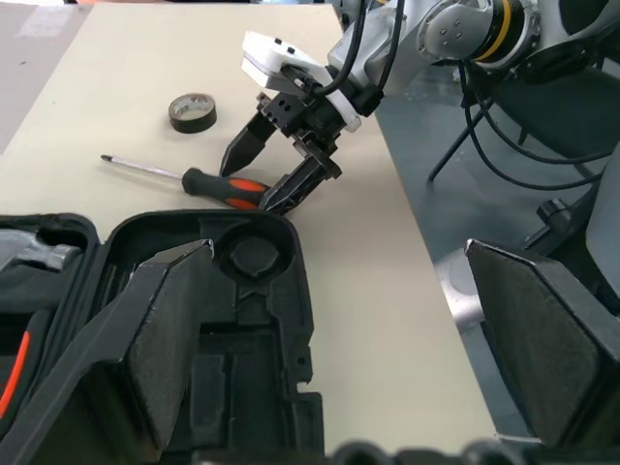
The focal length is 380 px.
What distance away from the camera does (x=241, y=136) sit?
0.342 m

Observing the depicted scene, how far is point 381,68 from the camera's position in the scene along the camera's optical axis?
11.79 inches

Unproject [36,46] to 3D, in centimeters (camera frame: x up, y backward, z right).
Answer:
(26.4, -53.1, -38.4)

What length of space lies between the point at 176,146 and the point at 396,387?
0.311 m

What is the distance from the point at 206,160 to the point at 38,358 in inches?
8.94

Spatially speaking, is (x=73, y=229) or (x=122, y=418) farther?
(x=73, y=229)

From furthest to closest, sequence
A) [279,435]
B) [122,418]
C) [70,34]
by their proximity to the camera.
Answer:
[70,34]
[279,435]
[122,418]

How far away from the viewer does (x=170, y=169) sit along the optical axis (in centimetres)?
37.4

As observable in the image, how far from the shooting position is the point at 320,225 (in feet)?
1.085

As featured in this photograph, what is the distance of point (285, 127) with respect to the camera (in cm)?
29.8

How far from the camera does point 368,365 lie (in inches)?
9.96

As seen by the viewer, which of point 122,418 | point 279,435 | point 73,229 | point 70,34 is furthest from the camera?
point 70,34

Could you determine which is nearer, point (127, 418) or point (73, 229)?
point (127, 418)

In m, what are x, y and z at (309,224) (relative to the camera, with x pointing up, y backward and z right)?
(0.009, -0.331, -0.001)

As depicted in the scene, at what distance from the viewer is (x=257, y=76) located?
0.922 feet

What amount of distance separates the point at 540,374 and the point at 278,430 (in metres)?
0.177

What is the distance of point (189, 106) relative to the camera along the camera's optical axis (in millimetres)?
424

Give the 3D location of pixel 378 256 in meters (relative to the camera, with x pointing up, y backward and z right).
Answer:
(-0.018, -0.312, 0.055)

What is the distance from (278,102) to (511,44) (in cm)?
19.9

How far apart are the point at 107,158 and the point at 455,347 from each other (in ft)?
1.152

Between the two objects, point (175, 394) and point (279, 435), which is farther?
point (279, 435)

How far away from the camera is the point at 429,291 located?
29.4cm

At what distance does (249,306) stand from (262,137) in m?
0.163
